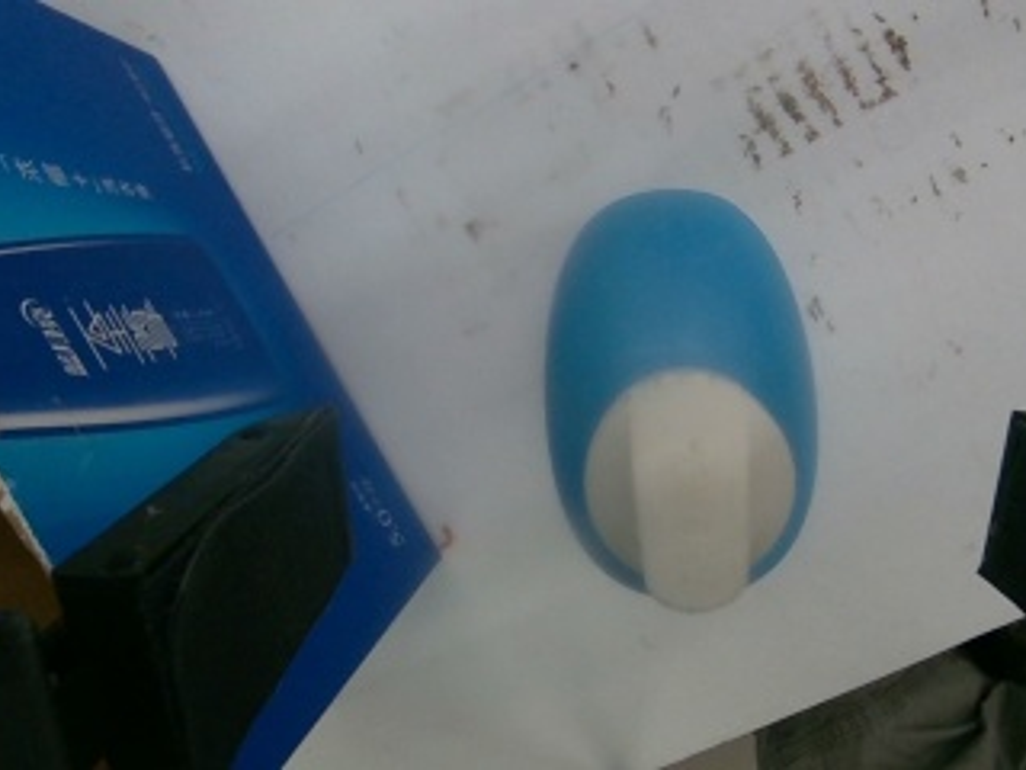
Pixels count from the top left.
How wide is the white cap at (690, 473), so I know how far to open the claw in centimetres?

3.2 cm wide.

Compare the blue box at (113, 341) with the white cap at (690, 473): which one is closer to the camera?

The white cap sits closer.

